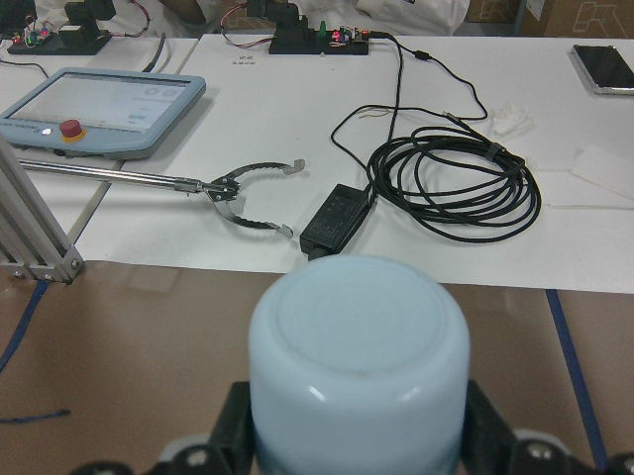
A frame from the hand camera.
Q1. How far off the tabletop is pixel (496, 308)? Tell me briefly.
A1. Its height is 7.7cm.

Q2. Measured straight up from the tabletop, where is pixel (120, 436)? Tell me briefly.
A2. It's 7.6cm up.

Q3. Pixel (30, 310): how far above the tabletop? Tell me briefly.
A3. It's 7.9cm up.

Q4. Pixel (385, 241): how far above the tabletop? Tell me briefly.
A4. Its height is 0.0cm.

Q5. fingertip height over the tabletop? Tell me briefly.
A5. The drop is 27.3cm.

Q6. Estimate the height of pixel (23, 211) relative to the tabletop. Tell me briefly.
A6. Its height is 17.3cm.

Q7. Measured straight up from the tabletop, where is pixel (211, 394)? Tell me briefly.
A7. It's 7.6cm up.

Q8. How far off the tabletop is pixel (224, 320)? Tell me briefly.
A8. It's 7.6cm up.

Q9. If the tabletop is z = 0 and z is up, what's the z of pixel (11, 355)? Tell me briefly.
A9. Its height is 7.6cm.

